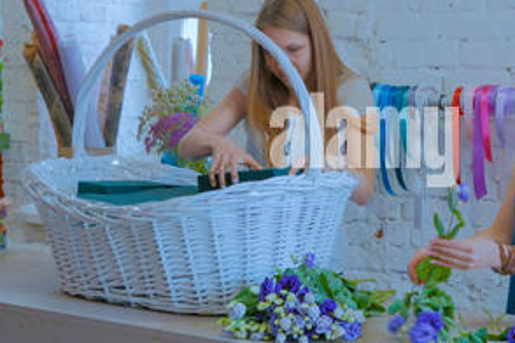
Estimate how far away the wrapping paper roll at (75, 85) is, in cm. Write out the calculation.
Opposite edges: (66, 36), (100, 147)
Actual size ~ 38.9 cm
Size in the image = sqrt((100 - 66)**2 + (147 - 36)**2) = 116 px
Focal length ~ 930 px
Distance from the camera = focal length * actual size / size in the image = 930 * 38.9 / 116 = 311.9 cm
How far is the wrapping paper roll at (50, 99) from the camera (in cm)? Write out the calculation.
Opposite edges: (28, 42), (69, 153)
Actual size ~ 40.2 cm
Size in the image = sqrt((69 - 28)**2 + (153 - 42)**2) = 118 px
Distance from the camera = focal length * actual size / size in the image = 930 * 40.2 / 118 = 316.8 cm
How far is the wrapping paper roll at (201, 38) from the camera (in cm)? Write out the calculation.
Opposite edges: (205, 0), (201, 74)
Actual size ~ 28.1 cm
Size in the image = sqrt((205 - 201)**2 + (74 - 0)**2) = 74 px
Distance from the camera = focal length * actual size / size in the image = 930 * 28.1 / 74 = 353.1 cm
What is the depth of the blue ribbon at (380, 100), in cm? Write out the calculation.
Opposite edges: (380, 83), (385, 191)
Actual size ~ 29.0 cm
Size in the image = sqrt((385 - 380)**2 + (191 - 83)**2) = 108 px
Distance from the camera = focal length * actual size / size in the image = 930 * 29.0 / 108 = 249.7 cm
